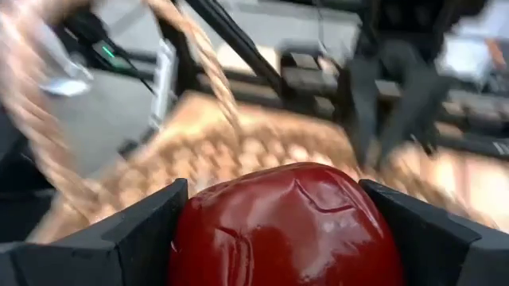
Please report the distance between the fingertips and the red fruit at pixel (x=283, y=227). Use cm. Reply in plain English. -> Distance from the fingertips to the red fruit at pixel (x=283, y=227): 3.6 cm.
